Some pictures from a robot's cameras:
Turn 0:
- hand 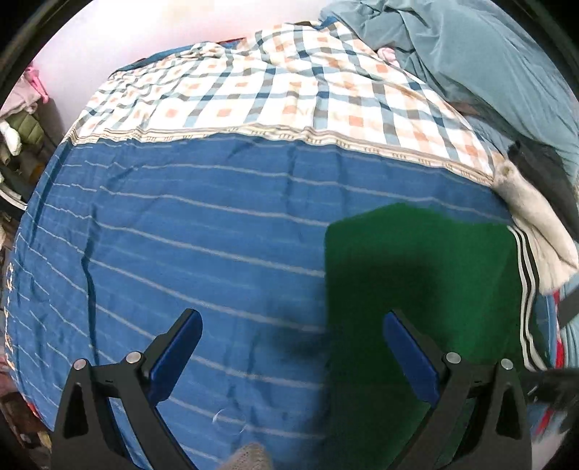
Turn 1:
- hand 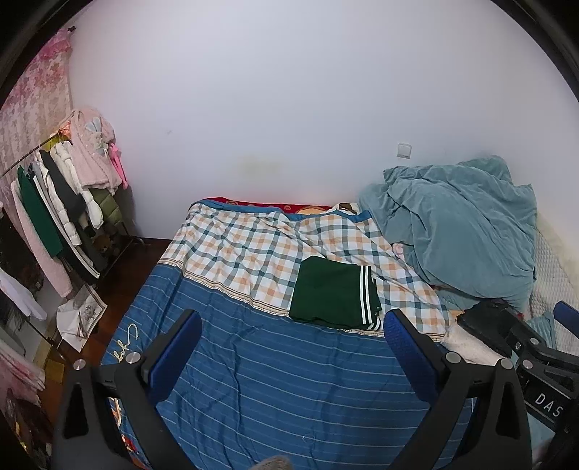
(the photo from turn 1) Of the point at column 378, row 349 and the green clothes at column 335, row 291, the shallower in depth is the point at column 378, row 349.
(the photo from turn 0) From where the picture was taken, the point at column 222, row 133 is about 34 cm away.
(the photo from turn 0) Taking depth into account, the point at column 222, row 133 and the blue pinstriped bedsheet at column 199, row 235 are 20 cm apart.
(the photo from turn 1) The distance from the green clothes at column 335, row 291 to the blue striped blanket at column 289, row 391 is 37 cm.
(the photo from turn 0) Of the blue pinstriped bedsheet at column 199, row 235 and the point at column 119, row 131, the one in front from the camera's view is the blue pinstriped bedsheet at column 199, row 235.
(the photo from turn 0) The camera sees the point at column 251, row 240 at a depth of 26 cm.
